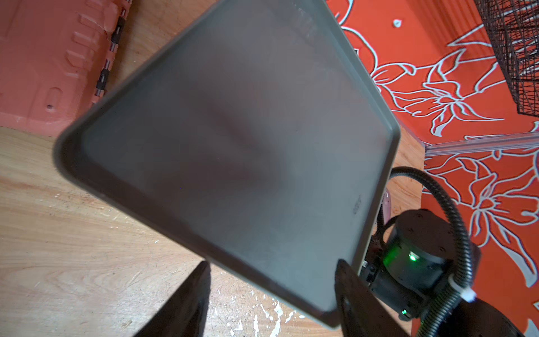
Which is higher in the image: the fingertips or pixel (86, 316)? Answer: the fingertips
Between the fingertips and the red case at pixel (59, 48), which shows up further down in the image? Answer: the fingertips
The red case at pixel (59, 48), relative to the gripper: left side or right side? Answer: left
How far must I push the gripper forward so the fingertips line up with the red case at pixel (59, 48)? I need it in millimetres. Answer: 151 millimetres
